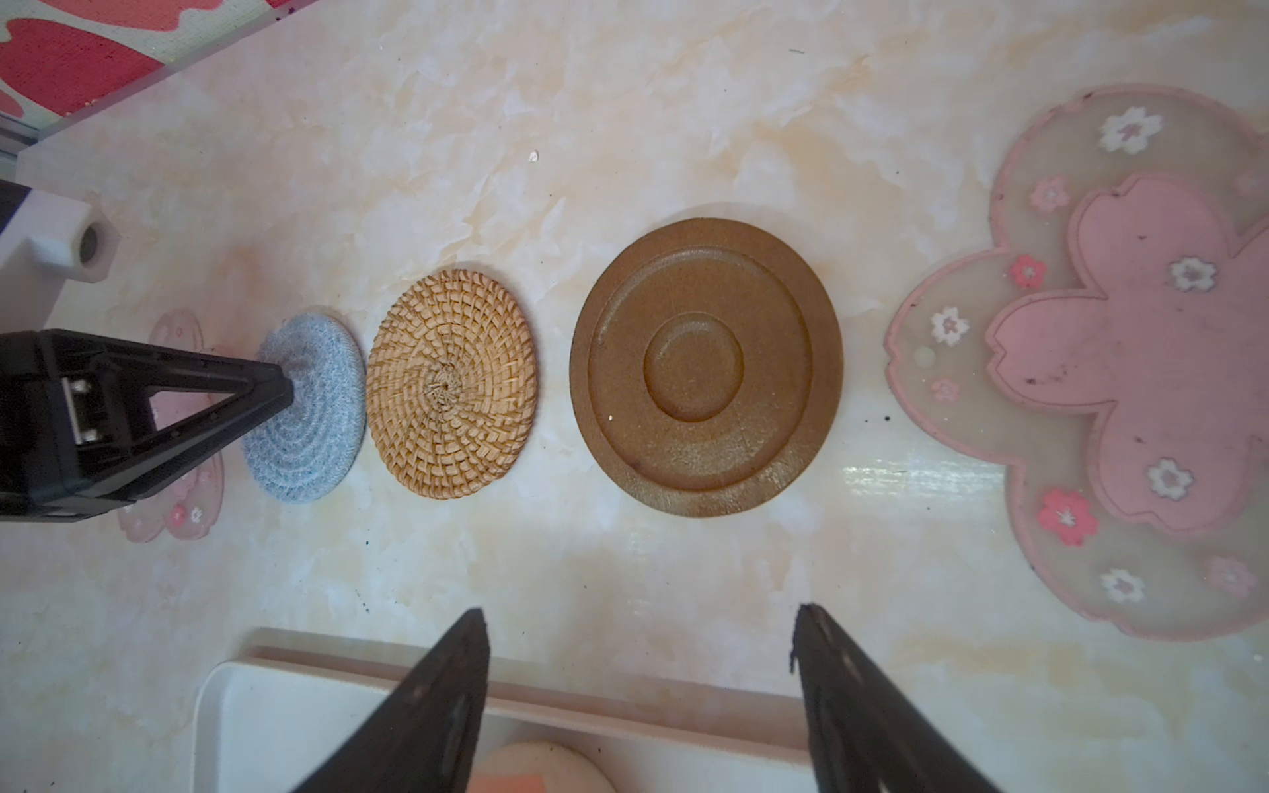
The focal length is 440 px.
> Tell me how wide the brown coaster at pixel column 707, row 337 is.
about 10.6 centimeters
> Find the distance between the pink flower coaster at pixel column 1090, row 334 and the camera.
about 13.9 centimeters
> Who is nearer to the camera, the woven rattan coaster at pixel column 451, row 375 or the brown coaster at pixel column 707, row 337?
the brown coaster
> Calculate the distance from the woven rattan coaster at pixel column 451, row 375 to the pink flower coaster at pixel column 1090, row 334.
about 24.9 centimeters
